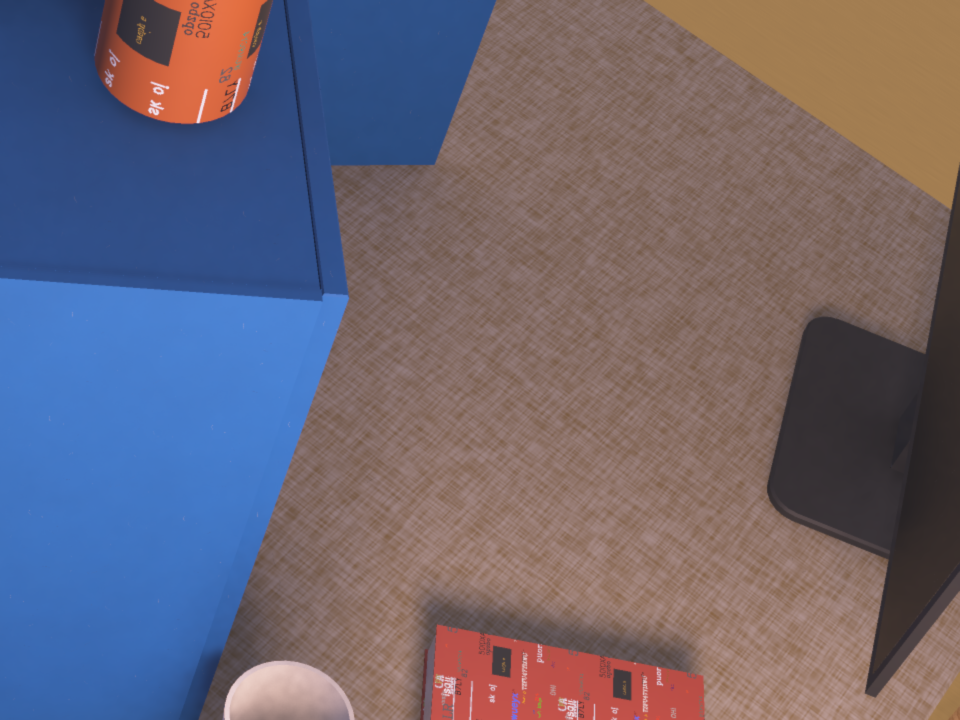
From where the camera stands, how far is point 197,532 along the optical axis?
4.197ft

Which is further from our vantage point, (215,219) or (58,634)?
(58,634)

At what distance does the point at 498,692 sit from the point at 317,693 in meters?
0.162

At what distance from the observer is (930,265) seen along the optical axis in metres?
1.936

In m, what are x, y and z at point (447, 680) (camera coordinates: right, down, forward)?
(-0.022, 0.213, 1.494)

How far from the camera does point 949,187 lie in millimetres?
3173

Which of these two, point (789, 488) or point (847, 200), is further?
point (847, 200)

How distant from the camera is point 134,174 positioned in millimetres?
1153

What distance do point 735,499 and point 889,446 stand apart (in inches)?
5.88

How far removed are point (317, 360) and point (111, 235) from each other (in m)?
0.129

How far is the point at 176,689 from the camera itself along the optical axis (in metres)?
1.412

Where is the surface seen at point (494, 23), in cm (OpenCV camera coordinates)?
(1.3, -29.6, 197.8)

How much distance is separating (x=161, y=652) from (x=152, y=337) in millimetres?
306

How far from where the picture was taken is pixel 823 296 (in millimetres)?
1875

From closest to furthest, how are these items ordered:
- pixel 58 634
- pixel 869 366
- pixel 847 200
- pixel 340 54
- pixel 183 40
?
pixel 183 40 → pixel 58 634 → pixel 340 54 → pixel 869 366 → pixel 847 200

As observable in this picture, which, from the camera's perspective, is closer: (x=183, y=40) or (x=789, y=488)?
(x=183, y=40)

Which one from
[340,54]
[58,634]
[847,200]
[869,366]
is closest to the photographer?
[58,634]

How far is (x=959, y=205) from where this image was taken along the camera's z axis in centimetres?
184.1

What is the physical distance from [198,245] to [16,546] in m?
0.240

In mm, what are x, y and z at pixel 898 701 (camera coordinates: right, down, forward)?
(303, 247, 1628)

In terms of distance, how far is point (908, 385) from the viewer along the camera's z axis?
1822mm

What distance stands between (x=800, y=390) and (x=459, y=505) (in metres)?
0.320

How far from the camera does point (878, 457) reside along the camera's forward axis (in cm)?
176.2
